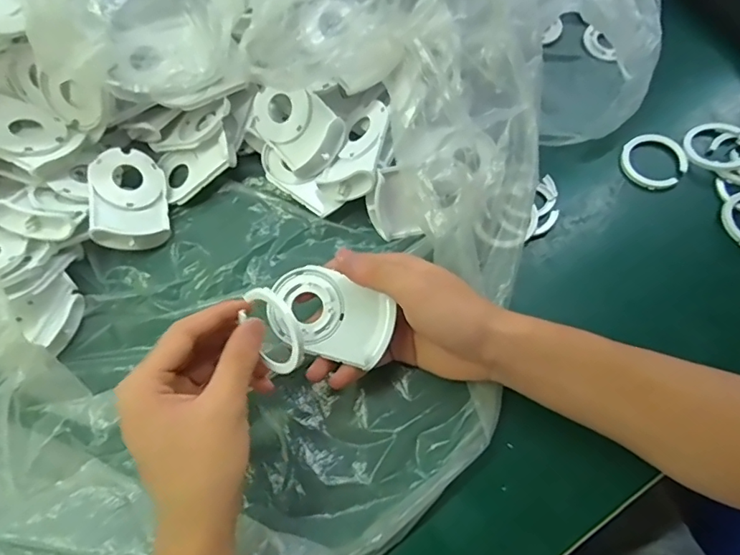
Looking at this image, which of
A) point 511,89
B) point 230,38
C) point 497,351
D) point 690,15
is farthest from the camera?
point 690,15

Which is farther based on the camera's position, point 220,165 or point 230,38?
point 220,165

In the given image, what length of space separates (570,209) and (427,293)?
0.180 m

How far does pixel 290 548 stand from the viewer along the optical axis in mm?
312

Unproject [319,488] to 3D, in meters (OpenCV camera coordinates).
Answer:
(-0.033, 0.139, 0.335)

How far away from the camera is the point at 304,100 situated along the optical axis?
40.5 cm

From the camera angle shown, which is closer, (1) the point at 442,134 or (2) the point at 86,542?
(2) the point at 86,542

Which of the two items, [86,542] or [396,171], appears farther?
[396,171]

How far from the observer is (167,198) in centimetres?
43.4

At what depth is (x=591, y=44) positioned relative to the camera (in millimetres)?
471

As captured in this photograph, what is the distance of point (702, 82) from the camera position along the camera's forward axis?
0.460 m

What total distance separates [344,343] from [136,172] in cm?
24.5

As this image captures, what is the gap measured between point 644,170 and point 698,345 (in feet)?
0.481

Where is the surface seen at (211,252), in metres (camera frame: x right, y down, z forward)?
(-0.131, -0.021, 0.419)

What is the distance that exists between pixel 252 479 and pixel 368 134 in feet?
0.871

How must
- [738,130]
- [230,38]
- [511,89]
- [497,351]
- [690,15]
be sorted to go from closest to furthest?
[497,351] < [230,38] < [511,89] < [738,130] < [690,15]

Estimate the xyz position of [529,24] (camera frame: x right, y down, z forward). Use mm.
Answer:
(123, -195, 390)

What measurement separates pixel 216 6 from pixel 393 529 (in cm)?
36.8

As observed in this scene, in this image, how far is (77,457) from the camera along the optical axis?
1.144 ft

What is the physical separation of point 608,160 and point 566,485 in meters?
0.266

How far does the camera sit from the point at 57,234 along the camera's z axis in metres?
0.392

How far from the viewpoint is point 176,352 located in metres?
0.284

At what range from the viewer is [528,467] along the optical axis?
0.333 m
